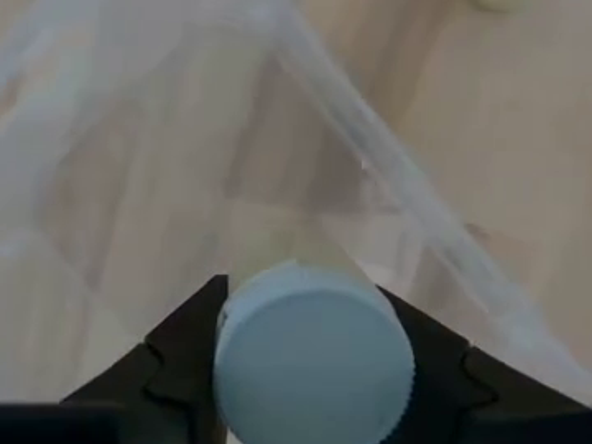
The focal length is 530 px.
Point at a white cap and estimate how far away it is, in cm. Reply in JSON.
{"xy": [313, 362], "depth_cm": 7.0}
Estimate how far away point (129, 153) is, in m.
0.202
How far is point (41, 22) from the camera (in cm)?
19.2
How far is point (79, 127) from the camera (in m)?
0.201
